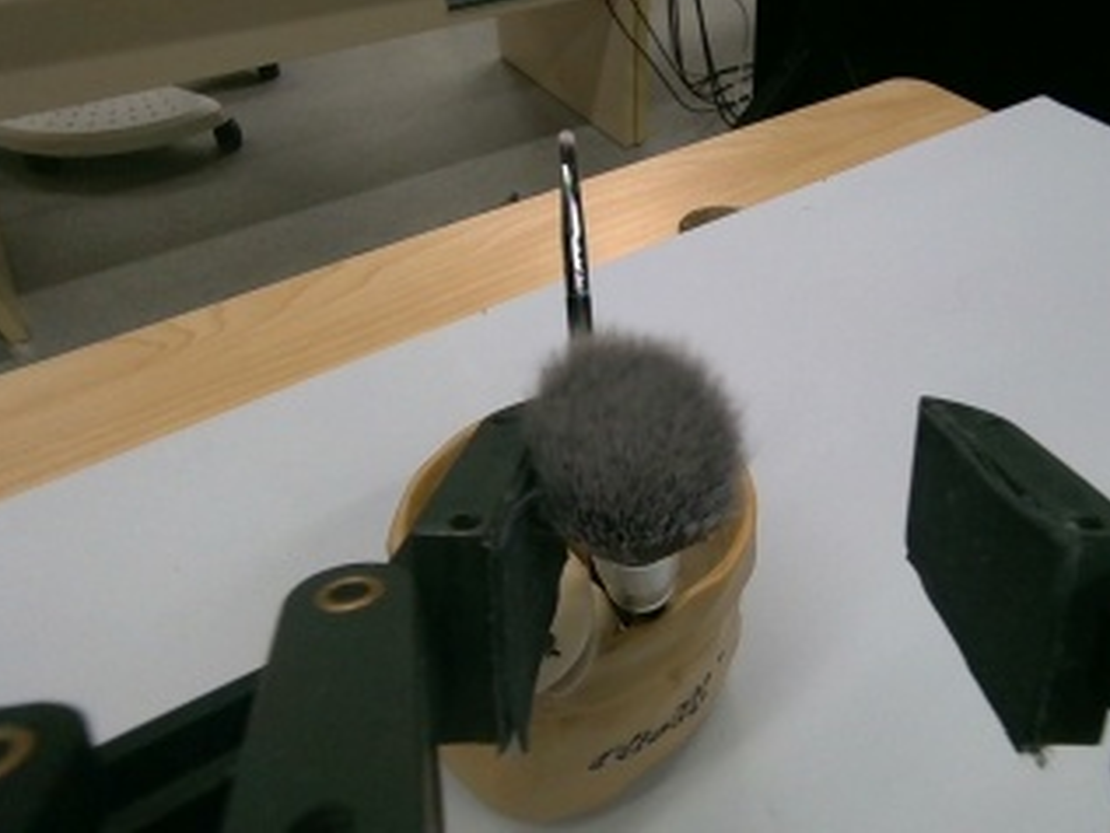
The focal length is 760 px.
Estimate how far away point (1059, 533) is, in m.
0.07
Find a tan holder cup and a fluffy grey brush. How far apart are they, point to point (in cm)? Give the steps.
Tan holder cup: pixel (625, 708), depth: about 15.4 cm
Fluffy grey brush: pixel (628, 418), depth: about 7.9 cm
Gap across the image: about 5.9 cm
Depth gap = 15.4 - 7.9 = 7.5 cm
Distance = sqrt(gap across the image^2 + depth gap^2) = sqrt(5.9^2 + 7.5^2) = 9.5 cm
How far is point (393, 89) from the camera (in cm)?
182.8
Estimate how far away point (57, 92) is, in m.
1.04
